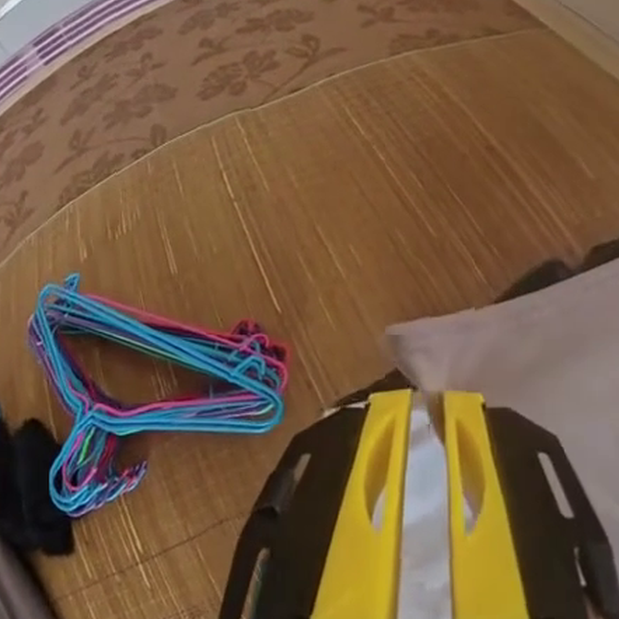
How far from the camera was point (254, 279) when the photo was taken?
451 mm

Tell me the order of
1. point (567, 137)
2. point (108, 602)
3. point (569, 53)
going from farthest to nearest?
point (569, 53) > point (567, 137) > point (108, 602)

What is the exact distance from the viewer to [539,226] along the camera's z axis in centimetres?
40.7

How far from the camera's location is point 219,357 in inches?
13.83

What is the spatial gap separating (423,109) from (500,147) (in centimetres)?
12.5

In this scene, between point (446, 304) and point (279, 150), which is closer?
point (446, 304)

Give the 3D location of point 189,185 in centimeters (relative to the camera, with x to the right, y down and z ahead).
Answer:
(-16.8, -16.9, 54.0)

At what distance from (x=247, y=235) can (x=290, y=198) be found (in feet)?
0.228

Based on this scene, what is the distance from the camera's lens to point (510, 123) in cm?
48.4

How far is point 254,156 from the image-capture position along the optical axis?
1.763 ft

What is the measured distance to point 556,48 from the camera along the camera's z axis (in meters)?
0.561

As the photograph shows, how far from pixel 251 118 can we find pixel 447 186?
31.3 centimetres

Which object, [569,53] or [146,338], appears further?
[569,53]

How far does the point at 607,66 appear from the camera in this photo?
1.704 feet

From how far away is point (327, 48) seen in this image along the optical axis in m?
0.628

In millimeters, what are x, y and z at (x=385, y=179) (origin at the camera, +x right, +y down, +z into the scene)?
(86, -160, 474)

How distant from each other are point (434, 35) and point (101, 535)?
86.1 centimetres

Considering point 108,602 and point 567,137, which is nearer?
point 108,602

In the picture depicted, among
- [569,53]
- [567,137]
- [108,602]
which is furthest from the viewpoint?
[569,53]

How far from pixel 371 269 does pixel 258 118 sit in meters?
0.319

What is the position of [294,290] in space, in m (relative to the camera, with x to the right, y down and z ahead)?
(-0.016, -0.020, 0.434)

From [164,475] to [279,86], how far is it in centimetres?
56.6

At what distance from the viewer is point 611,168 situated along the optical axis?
0.425 metres
